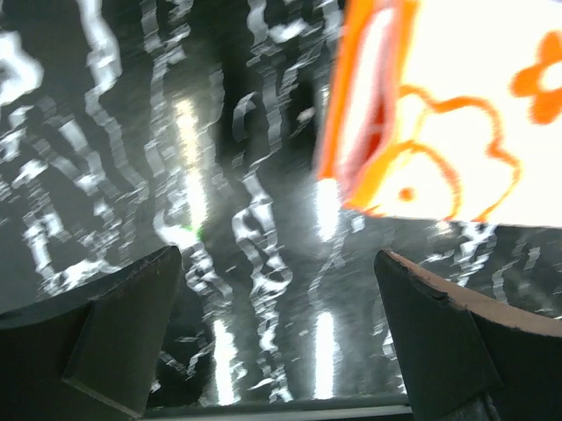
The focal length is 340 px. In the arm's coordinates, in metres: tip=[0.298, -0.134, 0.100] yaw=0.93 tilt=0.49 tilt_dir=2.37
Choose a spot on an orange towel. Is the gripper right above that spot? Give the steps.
Orange towel: at (443, 126)
Where the gripper would land: (270, 192)
Gap right in the picture ≈ 0.104 m
Gap up in the picture ≈ 0.048 m
Picture right, in the arm's axes = (cos(yaw), sin(yaw)) = (cos(0.93), sin(0.93)) = (0.598, 0.802)
Picture up, in the arm's axes = (-sin(yaw), cos(yaw)) = (-0.802, 0.598)
Move = gap right × picture right + gap up × picture up = 0.104 × (0.598, 0.802) + 0.048 × (-0.802, 0.598) = (0.024, 0.112) m
New position = tip + move = (0.298, -0.134) + (0.024, 0.112) = (0.322, -0.022) m
Distance to move = √(0.024² + 0.112²) = 0.115 m
Lined up (within 0.02 m)? 0.115 ≥ 0.02, so no
